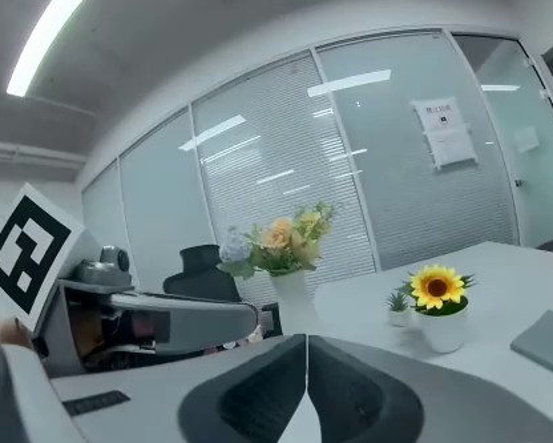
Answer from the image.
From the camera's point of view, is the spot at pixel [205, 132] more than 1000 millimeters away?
yes
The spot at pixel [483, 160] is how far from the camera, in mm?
890
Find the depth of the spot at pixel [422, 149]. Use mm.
1034
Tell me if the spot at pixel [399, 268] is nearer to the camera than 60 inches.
yes
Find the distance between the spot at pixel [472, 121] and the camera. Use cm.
90.3
